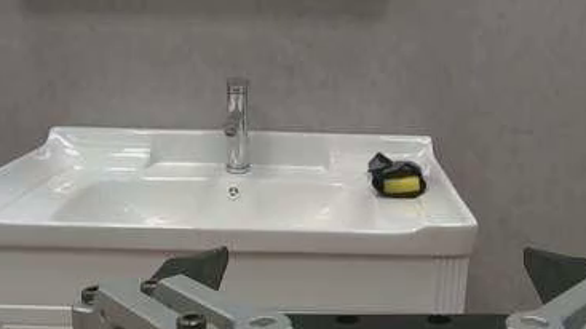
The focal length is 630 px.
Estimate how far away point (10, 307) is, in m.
0.903
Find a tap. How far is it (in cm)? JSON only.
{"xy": [235, 128], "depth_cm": 114.8}
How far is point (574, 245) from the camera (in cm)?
138.6
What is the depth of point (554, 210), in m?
1.372
